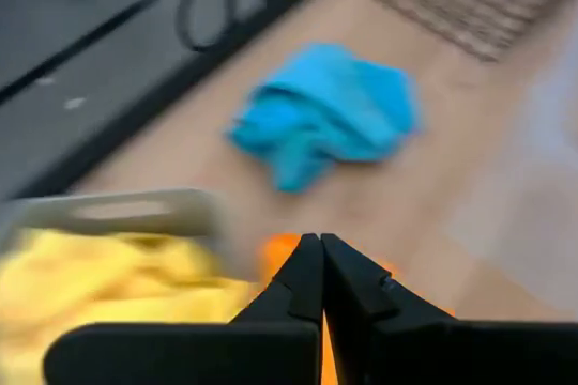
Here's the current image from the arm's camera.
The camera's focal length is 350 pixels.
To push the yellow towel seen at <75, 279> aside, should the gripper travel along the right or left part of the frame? left
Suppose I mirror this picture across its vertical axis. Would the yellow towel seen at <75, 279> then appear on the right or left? right
